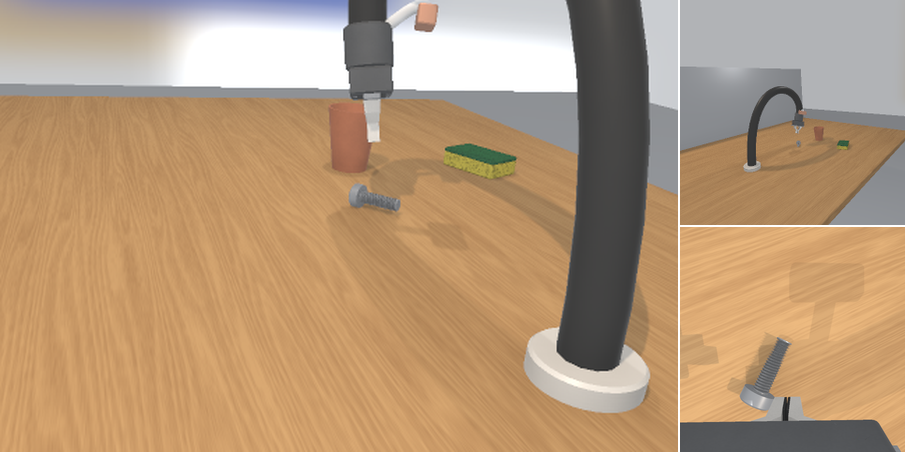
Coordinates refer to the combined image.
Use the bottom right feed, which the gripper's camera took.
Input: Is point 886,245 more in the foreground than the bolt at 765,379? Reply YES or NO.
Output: NO
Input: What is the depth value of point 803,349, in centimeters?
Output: ~23.3 cm
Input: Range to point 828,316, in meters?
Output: ~0.238 m
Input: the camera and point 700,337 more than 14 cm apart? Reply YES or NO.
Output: YES
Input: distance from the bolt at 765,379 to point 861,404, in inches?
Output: ~4.6 in
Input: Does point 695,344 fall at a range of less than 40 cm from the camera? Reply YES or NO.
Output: YES
